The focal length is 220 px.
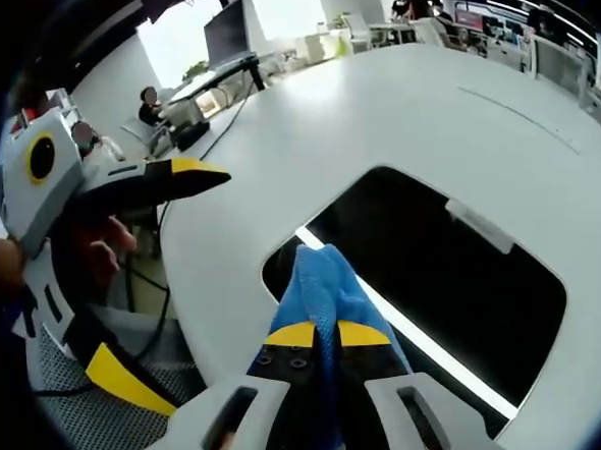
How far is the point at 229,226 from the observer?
219 millimetres

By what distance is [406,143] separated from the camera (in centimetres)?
21.3

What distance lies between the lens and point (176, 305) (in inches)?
7.14

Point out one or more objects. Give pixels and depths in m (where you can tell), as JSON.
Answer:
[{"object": "cloth", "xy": [323, 277], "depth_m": 0.120}, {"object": "cable", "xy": [166, 303]}]

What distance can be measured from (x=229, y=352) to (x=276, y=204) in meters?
0.145

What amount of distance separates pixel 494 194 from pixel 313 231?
179mm

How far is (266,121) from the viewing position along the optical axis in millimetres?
356

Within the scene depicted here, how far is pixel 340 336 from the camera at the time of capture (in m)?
0.088

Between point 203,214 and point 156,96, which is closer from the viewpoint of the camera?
point 203,214

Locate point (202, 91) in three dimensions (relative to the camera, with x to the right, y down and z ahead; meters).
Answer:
(-0.337, -0.443, 0.560)

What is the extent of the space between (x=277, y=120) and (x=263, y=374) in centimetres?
36.8

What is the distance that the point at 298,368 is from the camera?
0.067 metres

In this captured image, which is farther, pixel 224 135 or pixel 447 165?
pixel 224 135

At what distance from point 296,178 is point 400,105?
21.2cm

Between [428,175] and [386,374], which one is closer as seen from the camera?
[386,374]

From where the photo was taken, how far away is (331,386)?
76mm

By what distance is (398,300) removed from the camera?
12.3cm

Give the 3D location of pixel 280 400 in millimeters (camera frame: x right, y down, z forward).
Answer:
(-7, 53, 49)
